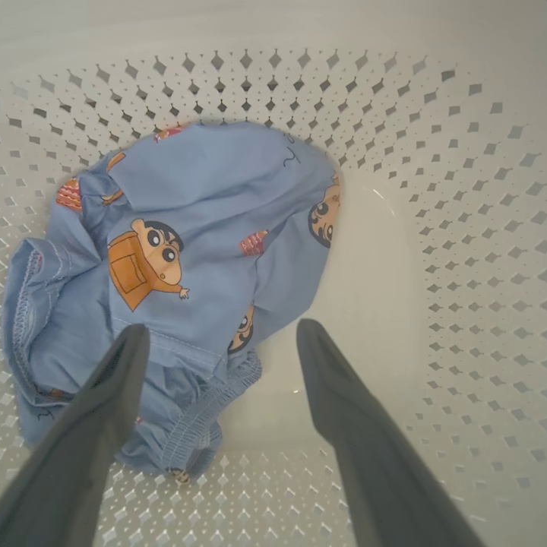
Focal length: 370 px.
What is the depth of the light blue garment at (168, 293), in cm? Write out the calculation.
True size ≈ 14.6 cm
Opposite edges: (49, 217), (254, 348)
Size in the image = sqrt((254 - 49)^2 + (348 - 217)^2) = 243 px
Depth = focal length * true size / size in the image = 370 * 14.6 / 243 = 22.2 cm
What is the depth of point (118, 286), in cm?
20.2
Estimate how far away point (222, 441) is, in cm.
22.4
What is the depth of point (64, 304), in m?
0.213
